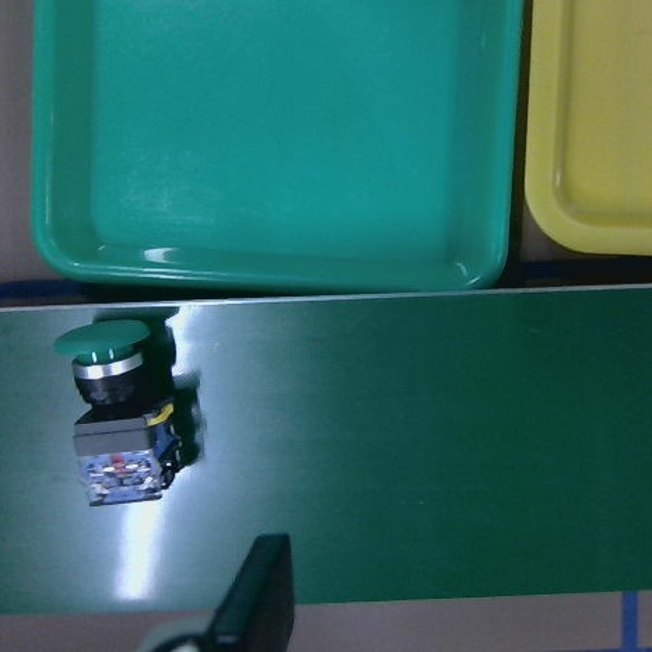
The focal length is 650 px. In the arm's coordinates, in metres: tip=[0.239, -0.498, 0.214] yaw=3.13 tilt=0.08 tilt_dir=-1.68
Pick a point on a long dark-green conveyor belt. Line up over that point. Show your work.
Long dark-green conveyor belt: pixel (480, 442)
Going straight down, the gripper lands at: (446, 427)
Gap right in the picture ≈ 0.016 m
Gap up in the picture ≈ -0.008 m
Picture right, in the arm's axes = (cos(yaw), sin(yaw)) = (cos(3.13), sin(3.13)) = (-1.000, 0.012)
Picture up, in the arm's axes = (-sin(yaw), cos(yaw)) = (-0.012, -1.000)
Move = gap right × picture right + gap up × picture up = 0.016 × (-1.000, 0.012) + (-0.008) × (-0.012, -1.000) = (-0.016, 0.008) m
Goal = tip + move = (0.239, -0.498) + (-0.016, 0.008) = (0.223, -0.490) m
Length of the move = √((-0.016)² + 0.008²) = 0.018 m
Lined up already (within 0.02 m)? 0.018 < 0.02, so yes
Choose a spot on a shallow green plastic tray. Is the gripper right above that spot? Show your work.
Shallow green plastic tray: pixel (302, 135)
Going straight down, the gripper lands at: (446, 427)
Gap right in the picture ≈ -0.074 m
Gap up in the picture ≈ 0.153 m
Picture right, in the arm's axes = (cos(yaw), sin(yaw)) = (cos(3.13), sin(3.13)) = (-1.000, 0.012)
Picture up, in the arm's axes = (-sin(yaw), cos(yaw)) = (-0.012, -1.000)
Move = gap right × picture right + gap up × picture up = -0.074 × (-1.000, 0.012) + 0.153 × (-0.012, -1.000) = (0.072, -0.154) m
Goal = tip + move = (0.239, -0.498) + (0.072, -0.154) = (0.311, -0.652) m
Length of the move = √(0.072² + (-0.154)²) = 0.170 m
Lined up (within 0.02 m)? 0.170 ≥ 0.02, so no
